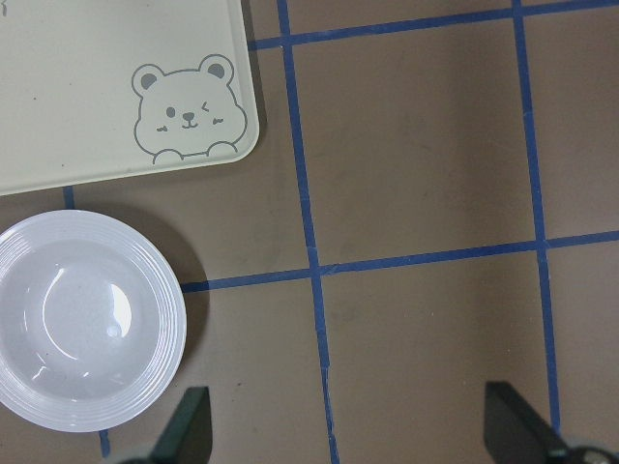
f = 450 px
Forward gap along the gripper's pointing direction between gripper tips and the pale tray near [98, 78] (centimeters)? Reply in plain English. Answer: 31.9 cm along the approach axis.
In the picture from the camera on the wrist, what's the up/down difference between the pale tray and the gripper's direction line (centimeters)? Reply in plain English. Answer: Roughly 18.0 cm up.
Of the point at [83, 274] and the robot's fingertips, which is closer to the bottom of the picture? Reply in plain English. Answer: The robot's fingertips are closer to the bottom edge than the point at [83, 274].
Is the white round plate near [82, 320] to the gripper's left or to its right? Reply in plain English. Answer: Left, judging by the image.
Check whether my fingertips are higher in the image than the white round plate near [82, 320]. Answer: No.
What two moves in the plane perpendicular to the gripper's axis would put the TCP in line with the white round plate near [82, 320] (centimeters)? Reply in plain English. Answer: Move the gripper 25.4 cm left and 7.0 cm down.
